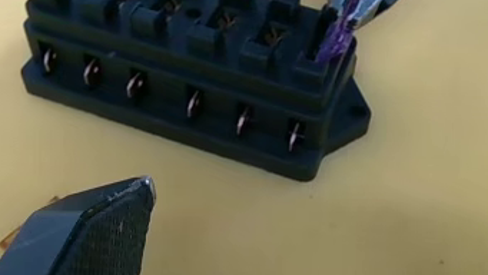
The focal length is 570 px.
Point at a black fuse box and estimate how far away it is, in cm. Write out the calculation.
Location: (201, 63)
Edge pixels: (27, 1), (368, 110)
Size in the image = √((368 - 27)² + (110 - 1)²) = 358 px
Physical size ≈ 10.7 cm
Depth = focal length × physical size / size in the image = 570 × 10.7 / 358 = 17.0 cm
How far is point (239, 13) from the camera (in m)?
0.16
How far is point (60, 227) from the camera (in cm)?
7.4
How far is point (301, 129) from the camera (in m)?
0.16
